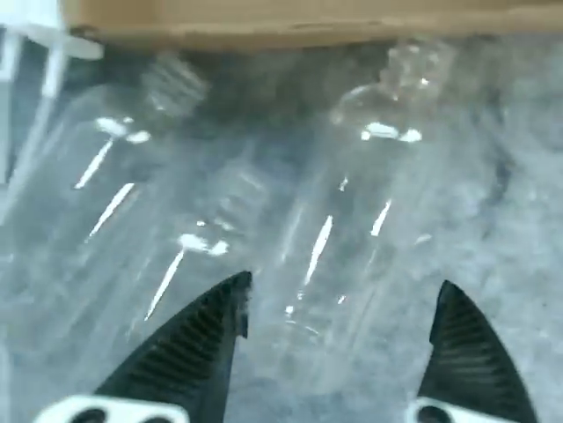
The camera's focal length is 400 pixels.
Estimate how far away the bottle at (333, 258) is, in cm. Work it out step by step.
Actual span ≈ 14.2 cm
Endpoints: (279, 381), (429, 43)
Apparent span = sqrt((429 - 279)^2 + (381 - 43)^2) = 370 px
Depth = focal length * actual span / apparent span = 400 * 14.2 / 370 = 15.4 cm
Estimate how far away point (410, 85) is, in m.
0.136
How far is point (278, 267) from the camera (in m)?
0.156
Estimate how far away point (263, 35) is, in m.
0.112
